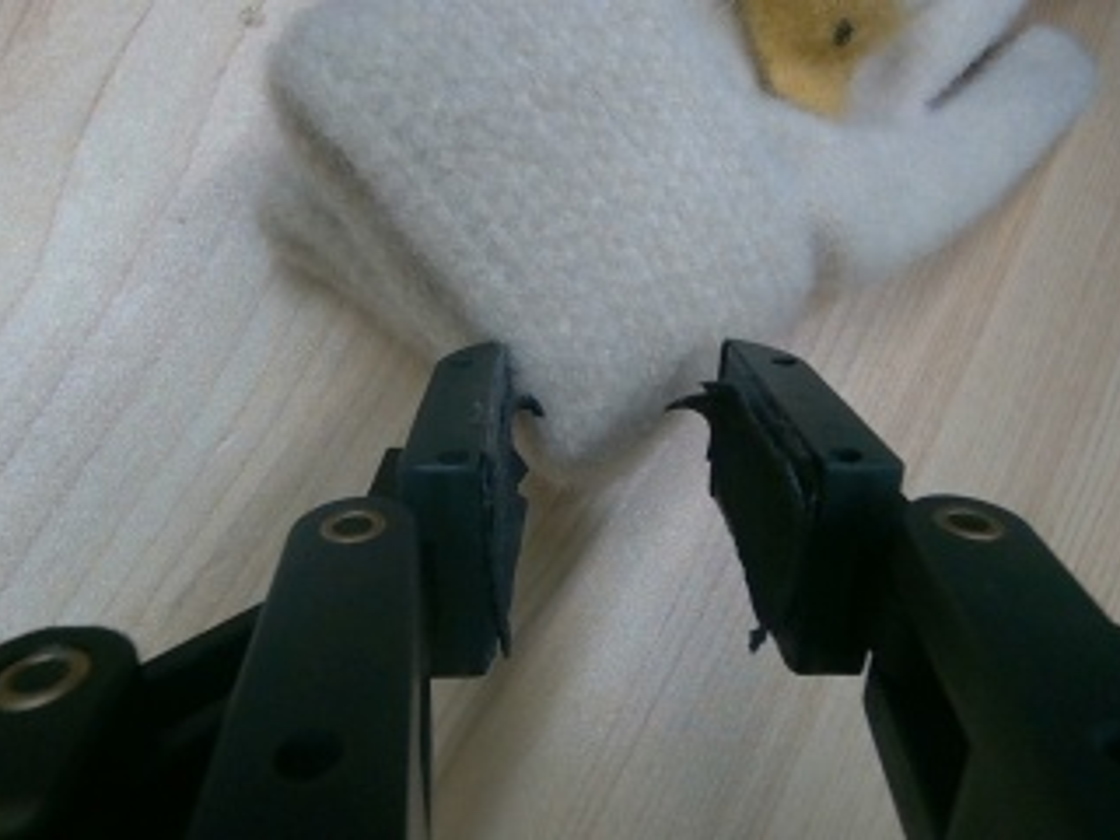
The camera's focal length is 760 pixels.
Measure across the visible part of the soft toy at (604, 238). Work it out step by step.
True size: about 12.6 cm
Edges: (278, 238), (946, 238)
Size in pixels = 946 - 278 = 668 px
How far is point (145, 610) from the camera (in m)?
0.112
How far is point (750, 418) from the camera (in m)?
0.090
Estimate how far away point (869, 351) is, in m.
0.150
